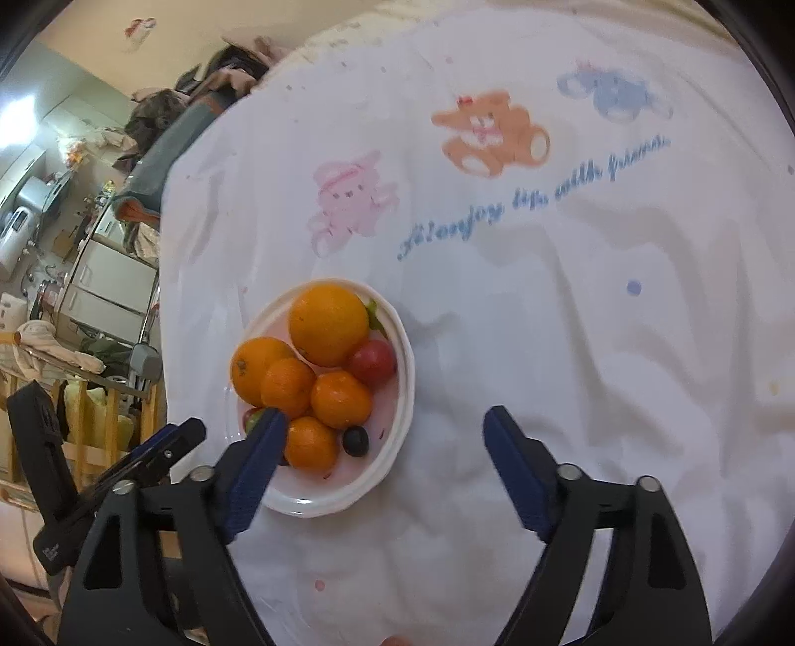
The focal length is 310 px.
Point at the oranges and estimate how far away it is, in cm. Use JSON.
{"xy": [328, 323], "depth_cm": 20.3}
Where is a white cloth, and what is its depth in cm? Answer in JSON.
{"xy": [572, 323], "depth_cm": 16.0}
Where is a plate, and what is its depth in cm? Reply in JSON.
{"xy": [405, 393], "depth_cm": 19.1}
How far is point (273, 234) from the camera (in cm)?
34.4
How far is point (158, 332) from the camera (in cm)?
178.6
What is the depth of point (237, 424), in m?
0.256
